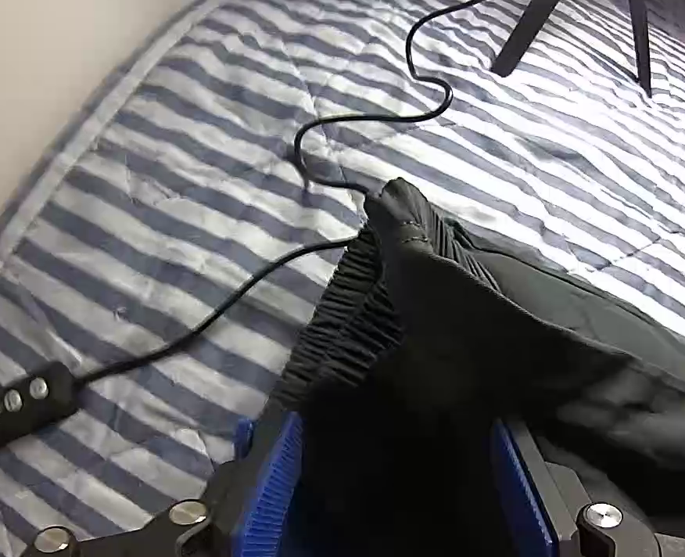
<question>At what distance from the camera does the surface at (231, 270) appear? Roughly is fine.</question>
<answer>216 mm.</answer>
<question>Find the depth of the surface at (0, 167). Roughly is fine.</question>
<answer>205 mm.</answer>
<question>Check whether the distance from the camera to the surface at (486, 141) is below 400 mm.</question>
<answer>Yes.</answer>
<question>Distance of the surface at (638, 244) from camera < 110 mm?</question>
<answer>No.</answer>
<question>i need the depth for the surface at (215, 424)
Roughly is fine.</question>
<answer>186 mm.</answer>
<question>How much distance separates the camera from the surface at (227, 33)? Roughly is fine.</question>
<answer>281 mm.</answer>
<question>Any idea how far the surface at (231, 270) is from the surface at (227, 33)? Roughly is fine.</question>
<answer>172 mm.</answer>
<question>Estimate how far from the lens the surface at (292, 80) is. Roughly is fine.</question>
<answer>273 mm.</answer>
